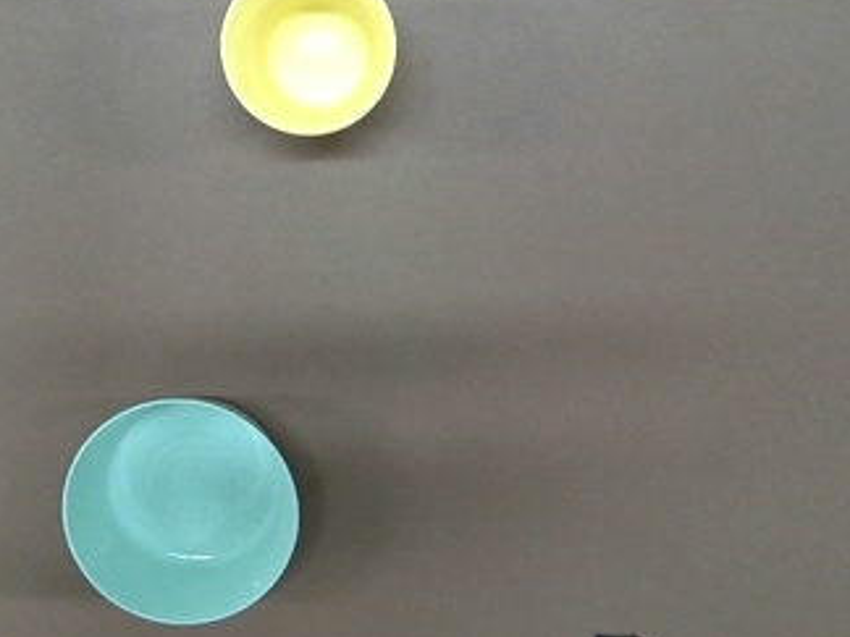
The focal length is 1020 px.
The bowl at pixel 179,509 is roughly 12.0 centimetres across.
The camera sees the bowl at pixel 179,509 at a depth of 55.4 centimetres.
